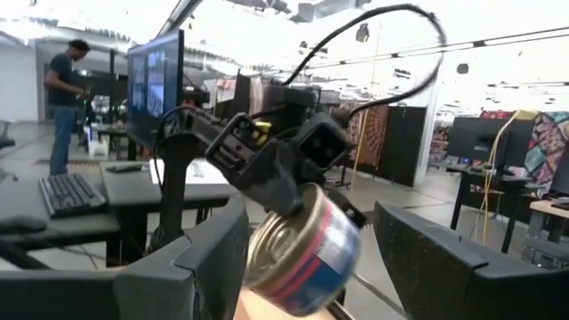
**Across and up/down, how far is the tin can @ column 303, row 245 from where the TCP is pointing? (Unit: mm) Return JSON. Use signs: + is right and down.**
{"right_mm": -1, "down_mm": 63}

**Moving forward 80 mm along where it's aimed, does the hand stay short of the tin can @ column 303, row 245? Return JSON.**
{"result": false}

